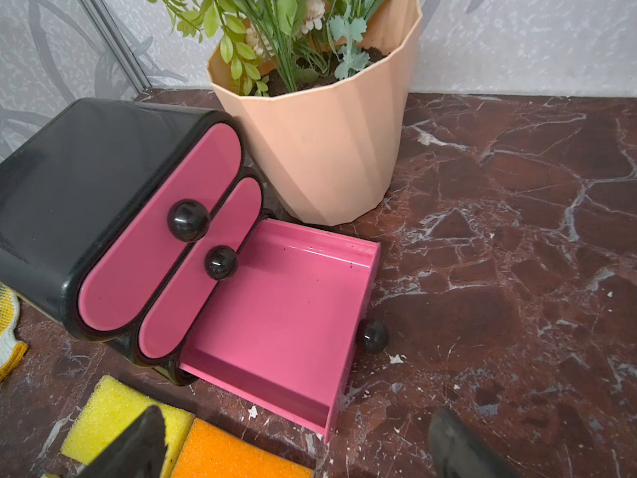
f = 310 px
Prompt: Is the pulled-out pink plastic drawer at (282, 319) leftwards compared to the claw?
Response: Yep.

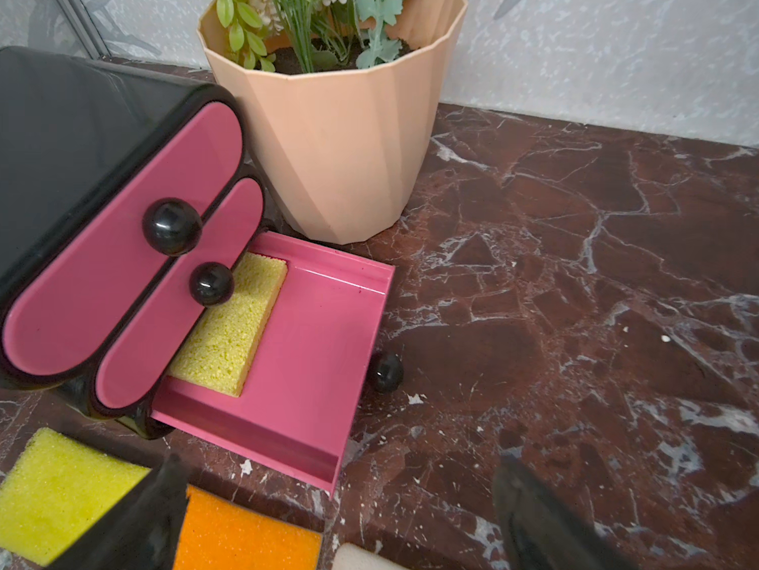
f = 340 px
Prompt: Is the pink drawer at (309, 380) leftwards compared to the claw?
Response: Yep.

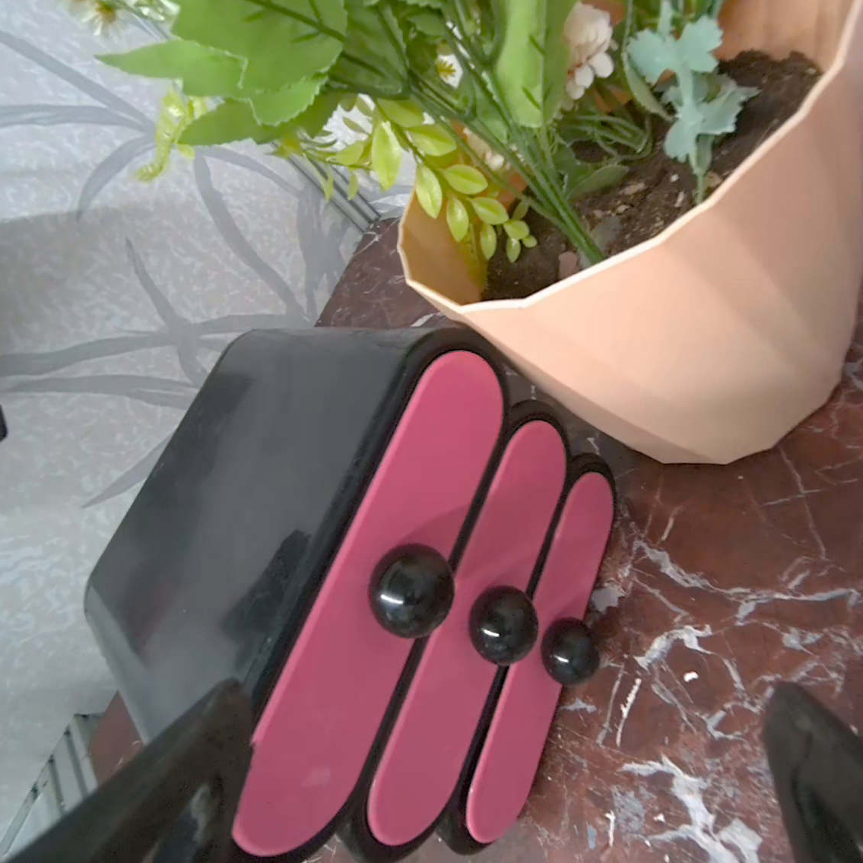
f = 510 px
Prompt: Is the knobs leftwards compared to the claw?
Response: Yep.

